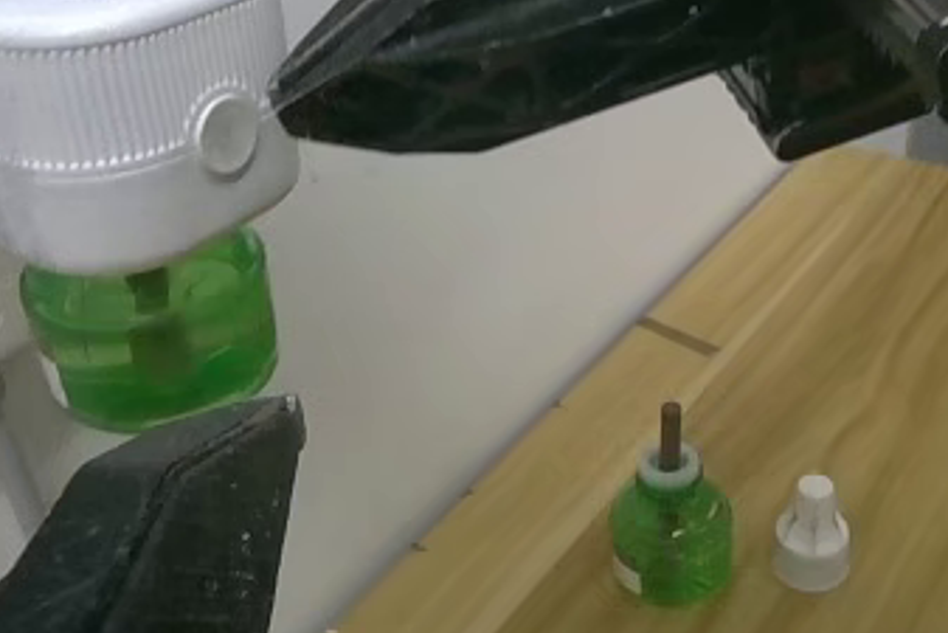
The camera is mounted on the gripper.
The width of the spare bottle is 1.7 inches.
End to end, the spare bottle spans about 3.1 inches.
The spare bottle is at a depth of 15.6 inches.
